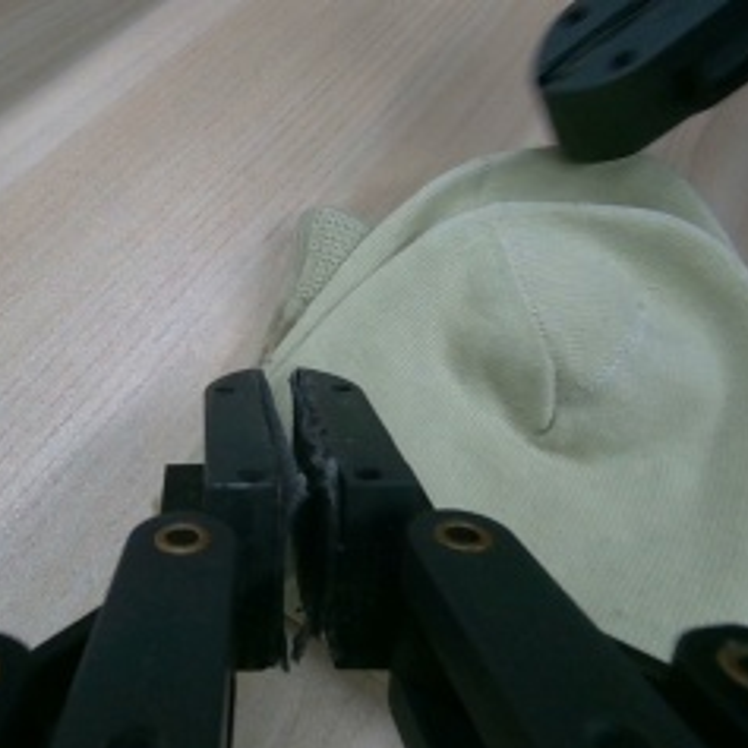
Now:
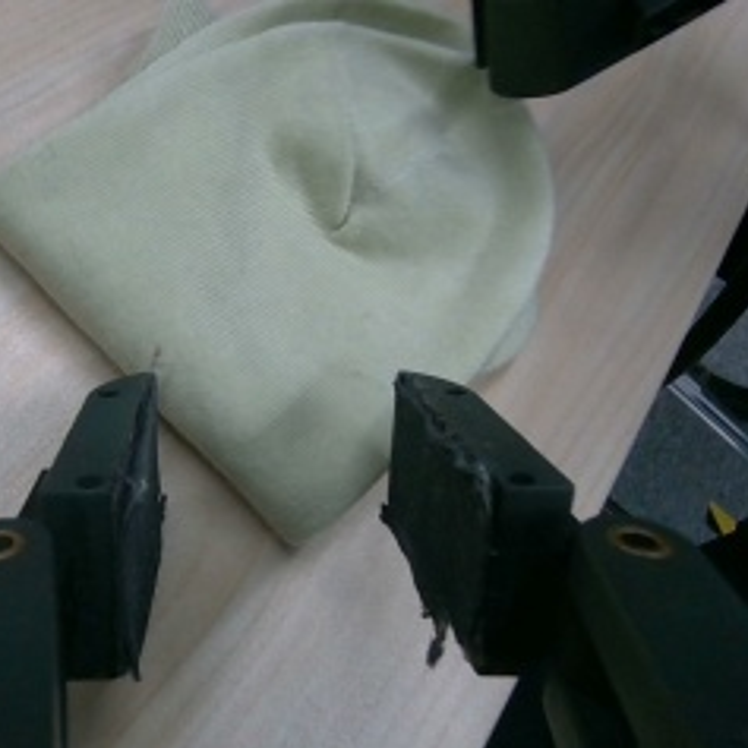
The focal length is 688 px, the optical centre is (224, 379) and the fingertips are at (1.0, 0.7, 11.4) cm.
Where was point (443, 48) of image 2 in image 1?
[620, 208]
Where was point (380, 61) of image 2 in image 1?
[552, 239]
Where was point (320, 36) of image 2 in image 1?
[479, 224]
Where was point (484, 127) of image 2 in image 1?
[689, 287]
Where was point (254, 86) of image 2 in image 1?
[421, 300]
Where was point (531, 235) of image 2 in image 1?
out of view
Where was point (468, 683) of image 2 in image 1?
out of view
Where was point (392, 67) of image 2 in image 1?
[568, 243]
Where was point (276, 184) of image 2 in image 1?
[463, 398]
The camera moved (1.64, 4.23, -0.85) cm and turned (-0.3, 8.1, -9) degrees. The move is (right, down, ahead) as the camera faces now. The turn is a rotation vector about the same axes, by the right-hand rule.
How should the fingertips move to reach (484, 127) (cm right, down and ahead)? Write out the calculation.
In image 1: (689, 287)
Lens distortion: small
Corrected for the turn = (689, 287) rotated by (0.3, -8.1, 9) degrees = (567, 352)
Disparity in y = 352 - 127 = 225 px
Pixels from centre = 352 - 379 = -27 px
Depth = (focal length * move down - pixels from centre * move ahead) / disparity = (688 * 4.23 - (-27) * (-0.85)) / 225 = (2910.24 - 22.95) / 225 = 2887.29 / 225 = 12.8 cm
Right of the camera = (x - centre x) * depth / focal length = (484 - 224) * 12.8 / 688 = 4.8 cm
Down from the camera = (y - centre y) * depth / focal length = (127 - 379) * 12.8 / 688 = -4.7 cm
From the fingertips = (right, down, depth) - fingertips = (4.8, -4.7, 12.8) - (1.0, 0.7, 11.4) = (3.8, -5.4, 1.4) cm
Would the fingertips close on that exact spot? no
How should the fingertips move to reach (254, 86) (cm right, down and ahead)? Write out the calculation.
In image 1: (421, 300)
Lens distortion: small
Corrected for the turn = (421, 300) rotated by (0.3, -8.1, 9) degrees = (329, 322)
Disparity in y = 322 - 86 = 236 px
Pixels from centre = 322 - 379 = -57 px
Depth = (focal length * move down - pixels from centre * move ahead) / disparity = (688 * 4.23 - (-57) * (-0.85)) / 236 = (2910.24 - 48.45) / 236 = 2861.79 / 236 = 12.1 cm
Right of the camera = (x - centre x) * depth / focal length = (254 - 224) * 12.1 / 688 = 0.5 cm
Down from the camera = (y - centre y) * depth / focal length = (86 - 379) * 12.1 / 688 = -5.2 cm
From the fingertips = (right, down, depth) - fingertips = (0.5, -5.2, 12.1) - (1.0, 0.7, 11.4) = (-0.5, -5.9, 0.7) cm
Would the fingertips close on that exact spot? no
